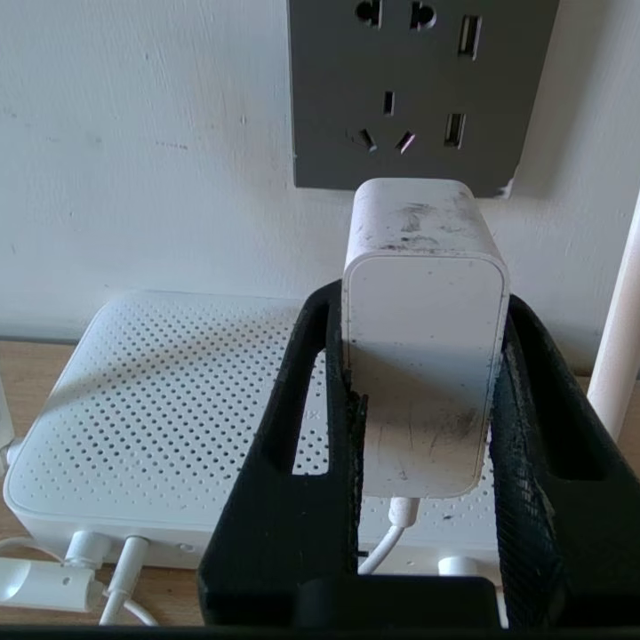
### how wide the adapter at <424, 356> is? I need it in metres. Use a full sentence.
The physical width of the adapter at <424, 356> comes out to 0.029 metres.

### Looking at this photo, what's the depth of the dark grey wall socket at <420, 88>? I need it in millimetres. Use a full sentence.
The range from the camera to the dark grey wall socket at <420, 88> is 207 millimetres.

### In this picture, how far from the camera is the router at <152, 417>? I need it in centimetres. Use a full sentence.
The range from the camera to the router at <152, 417> is 24.4 centimetres.

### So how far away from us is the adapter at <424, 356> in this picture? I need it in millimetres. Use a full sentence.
The estimated depth of the adapter at <424, 356> from the camera is 107 millimetres.

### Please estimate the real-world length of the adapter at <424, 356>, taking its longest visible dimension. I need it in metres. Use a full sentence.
The physical length of the adapter at <424, 356> comes to roughly 0.070 metres.

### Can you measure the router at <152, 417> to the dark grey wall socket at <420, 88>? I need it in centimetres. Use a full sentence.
In the real scene, the router at <152, 417> and the dark grey wall socket at <420, 88> are separated by 16.9 centimetres, point to point.

